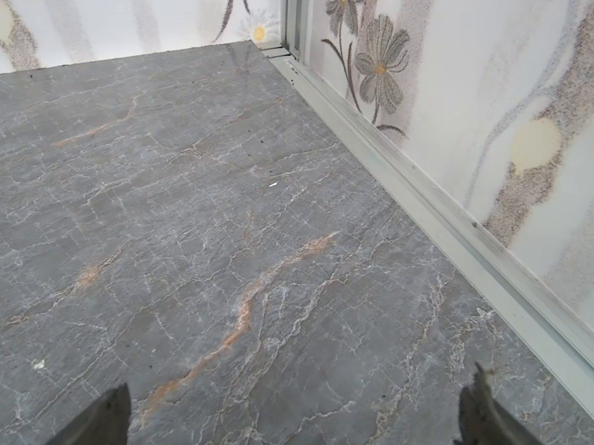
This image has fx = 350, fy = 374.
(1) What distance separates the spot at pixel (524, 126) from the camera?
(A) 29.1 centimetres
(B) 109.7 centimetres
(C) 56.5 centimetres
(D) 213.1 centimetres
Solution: A
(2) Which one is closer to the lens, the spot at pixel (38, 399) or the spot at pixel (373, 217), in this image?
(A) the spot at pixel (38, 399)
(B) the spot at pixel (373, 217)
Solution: A
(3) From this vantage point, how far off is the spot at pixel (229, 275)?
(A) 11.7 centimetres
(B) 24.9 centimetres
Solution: B
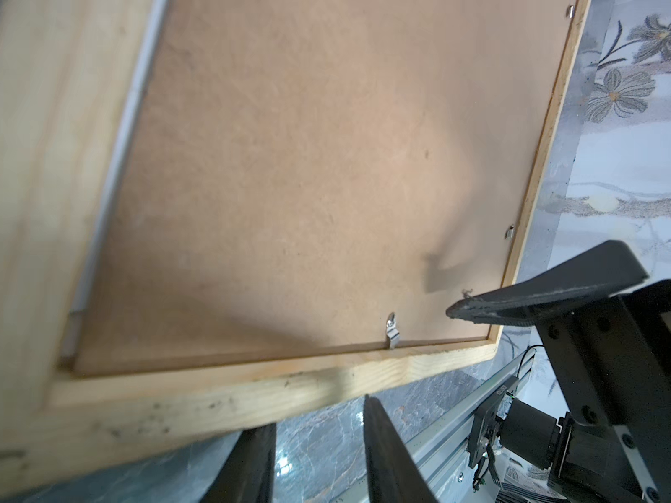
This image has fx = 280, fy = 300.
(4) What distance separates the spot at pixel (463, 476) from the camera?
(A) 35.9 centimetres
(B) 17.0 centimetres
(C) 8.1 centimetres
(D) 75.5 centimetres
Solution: A
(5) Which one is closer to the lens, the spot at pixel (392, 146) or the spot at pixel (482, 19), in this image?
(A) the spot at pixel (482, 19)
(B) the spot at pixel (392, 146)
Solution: B
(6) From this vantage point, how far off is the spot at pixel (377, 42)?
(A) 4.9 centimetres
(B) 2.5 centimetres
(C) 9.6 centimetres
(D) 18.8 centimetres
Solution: C
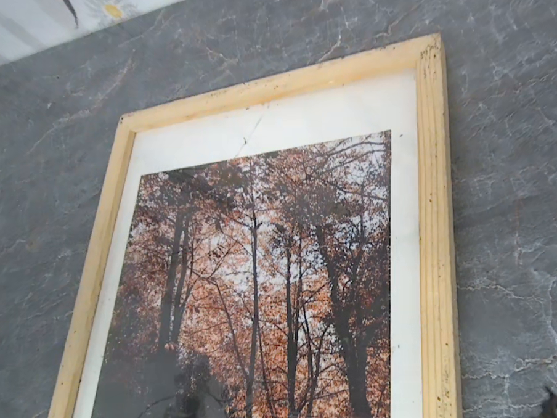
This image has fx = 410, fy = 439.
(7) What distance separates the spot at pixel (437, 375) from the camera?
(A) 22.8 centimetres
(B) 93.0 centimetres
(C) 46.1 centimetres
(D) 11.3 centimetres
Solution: A
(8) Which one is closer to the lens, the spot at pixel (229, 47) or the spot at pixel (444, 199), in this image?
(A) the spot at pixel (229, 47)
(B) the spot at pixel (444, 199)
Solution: B
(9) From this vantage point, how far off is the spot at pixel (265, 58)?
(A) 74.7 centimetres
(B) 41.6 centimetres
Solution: B
